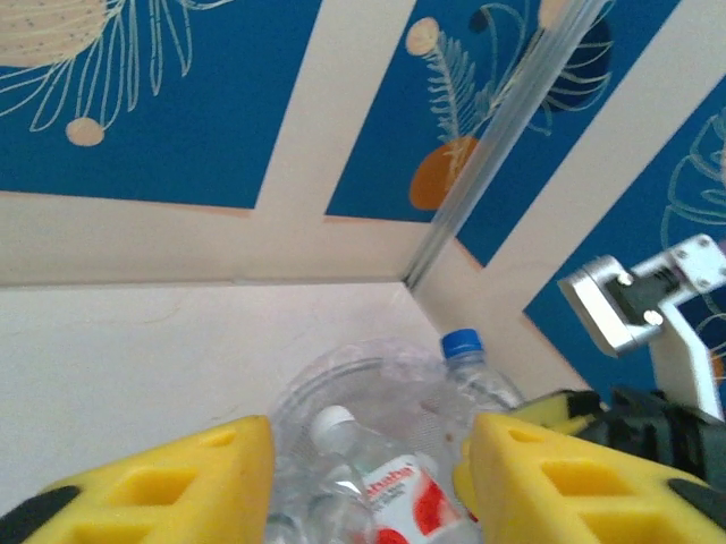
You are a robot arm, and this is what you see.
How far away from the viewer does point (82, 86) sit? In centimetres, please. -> 47.0 centimetres
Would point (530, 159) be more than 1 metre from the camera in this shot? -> No
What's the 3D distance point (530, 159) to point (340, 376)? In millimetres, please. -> 625 millimetres
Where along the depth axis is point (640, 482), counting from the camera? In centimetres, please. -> 6.3 centimetres
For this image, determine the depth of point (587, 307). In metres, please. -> 0.192 metres
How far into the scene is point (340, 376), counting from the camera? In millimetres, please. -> 295 millimetres
